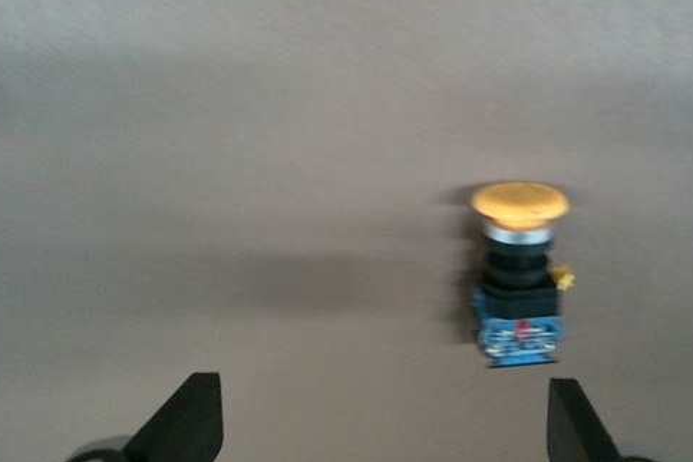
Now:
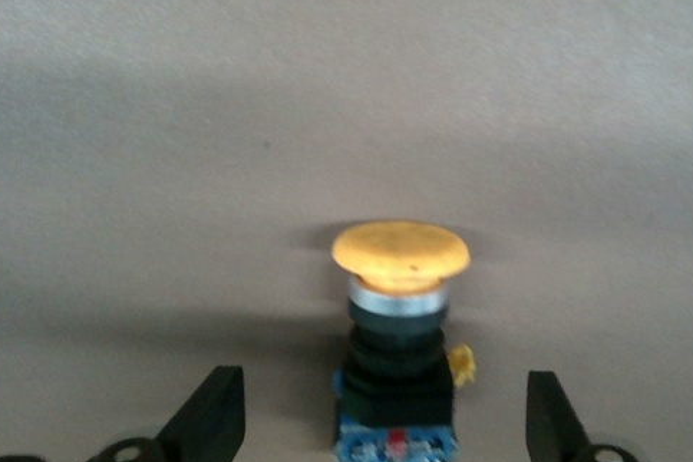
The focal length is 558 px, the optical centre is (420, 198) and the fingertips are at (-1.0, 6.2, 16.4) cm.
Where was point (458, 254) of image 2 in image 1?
[559, 202]
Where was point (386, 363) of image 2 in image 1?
[511, 276]
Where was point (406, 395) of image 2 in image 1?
[527, 296]
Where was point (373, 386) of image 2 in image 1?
[503, 292]
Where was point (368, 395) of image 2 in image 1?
[500, 297]
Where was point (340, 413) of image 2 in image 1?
[482, 311]
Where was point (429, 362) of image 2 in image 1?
[540, 274]
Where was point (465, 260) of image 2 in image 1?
[564, 206]
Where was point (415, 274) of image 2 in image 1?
[532, 216]
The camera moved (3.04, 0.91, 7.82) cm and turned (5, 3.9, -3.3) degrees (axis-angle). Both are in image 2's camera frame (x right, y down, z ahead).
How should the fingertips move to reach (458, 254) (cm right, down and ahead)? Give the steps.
Same point in image 1: (559, 202)
Lens distortion: small
Without the rotation = (559, 202) rotated by (-5, -3.9, 3.3) degrees = (518, 257)
Parallax in x = 518 − 458 = 60 px
Pixels from centre = 518 − 420 = 98 px
Depth = (focal length × move right − pixels from centre × move ahead) / parallax = (558 × 3.04 − 98 × 7.82) / 60 = (1696.32 − 766.36) / 60 = 929.96 / 60 = 15.5 cm
Right of the camera = (x − centre x) × depth / focal length = (458 − 420) × 15.5 / 558 = 1.1 cm
Down from the camera = (y − centre y) × depth / focal length = (254 − 198) × 15.5 / 558 = 1.6 cm
Offset = (right, down, depth) − fingertips = (1.1, 1.6, 15.5) − (-1.0, 6.2, 16.4) = (2.1, -4.6, -0.9) cm
Between the fingers? no
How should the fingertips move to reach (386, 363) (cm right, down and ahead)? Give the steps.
Same point in image 1: (511, 276)
Lens distortion: small
Without the rotation = (511, 276) rotated by (-5, -3.9, 3.3) degrees = (467, 330)
Parallax in x = 467 − 386 = 81 px
Pixels from centre = 467 − 420 = 47 px
Depth = (focal length × move right − pixels from centre × move ahead) / parallax = (558 × 3.04 − 47 × 7.82) / 81 = (1696.32 − 367.54) / 81 = 1328.78 / 81 = 16.4 cm
Right of the camera = (x − centre x) × depth / focal length = (386 − 420) × 16.4 / 558 = -1.0 cm
Down from the camera = (y − centre y) × depth / focal length = (363 − 198) × 16.4 / 558 = 4.8 cm
Offset = (right, down, depth) − fingertips = (-1.0, 4.8, 16.4) − (-1.0, 6.2, 16.4) = (0.0, -1.4, 0.0) cm
Between the fingers? maybe
